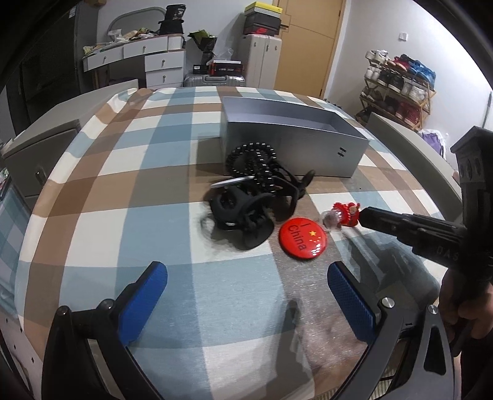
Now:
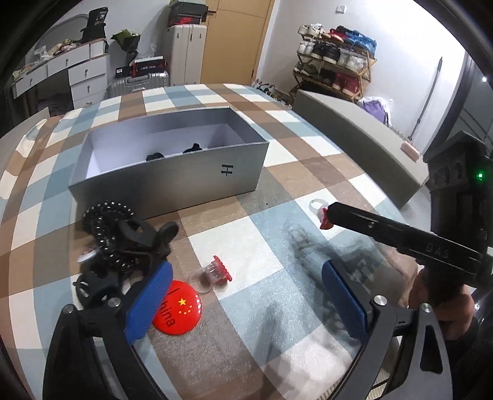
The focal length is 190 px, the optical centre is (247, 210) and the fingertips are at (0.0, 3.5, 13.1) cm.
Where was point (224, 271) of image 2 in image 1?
[346, 215]
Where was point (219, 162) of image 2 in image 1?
[338, 144]
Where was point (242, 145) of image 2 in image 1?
[353, 136]
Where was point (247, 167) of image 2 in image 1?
[352, 156]
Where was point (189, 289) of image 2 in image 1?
[317, 226]
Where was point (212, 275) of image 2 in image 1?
[337, 216]
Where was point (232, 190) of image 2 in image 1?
[336, 172]
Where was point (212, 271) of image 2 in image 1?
[337, 213]
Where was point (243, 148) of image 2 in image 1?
[354, 139]
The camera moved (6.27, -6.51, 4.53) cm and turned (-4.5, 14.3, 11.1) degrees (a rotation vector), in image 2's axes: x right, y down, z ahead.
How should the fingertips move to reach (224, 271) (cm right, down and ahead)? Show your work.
Same point in image 1: (346, 215)
Lens distortion: noticeable, but triangulation still works here
Without the rotation = (346, 215) rotated by (4.5, -14.3, -11.1) degrees = (290, 187)
Parallax in y = 187 - 271 = -84 px
Pixels from centre = 187 - 210 = -23 px
Depth = (focal length · move down - pixels from centre · move ahead) / parallax = (190 · (-6.51) - (-23) · 4.53) / (-84) = (-1236.9 - (-104.19)) / (-84) = -1132.71 / (-84) = 13.5 cm
Right of the camera = (x - centre x) · depth / focal length = (224 - 247) · 13.5 / 190 = -1.6 cm
Down from the camera = (y - centre y) · depth / focal length = (271 - 210) · 13.5 / 190 = 4.3 cm
From the fingertips = (right, down, depth) - fingertips = (-1.6, 4.3, 13.5) - (0.0, 3.5, 13.1) = (-1.6, 0.8, 0.4) cm
Would closing now pinch that exact spot? maybe
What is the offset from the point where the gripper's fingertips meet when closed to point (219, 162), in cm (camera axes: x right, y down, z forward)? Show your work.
Same point in image 1: (338, 144)
Lens distortion: too large to triangulate
Depth by eye ≈ 15.9 cm
Right of the camera ≈ -2.3 cm
Down from the camera ≈ -4.2 cm
From the fingertips = (right, down, depth) - fingertips = (-2.3, -4.2, 15.9) - (0.0, 3.5, 13.1) = (-2.3, -7.7, 2.8) cm
Would closing now pinch that exact spot? no
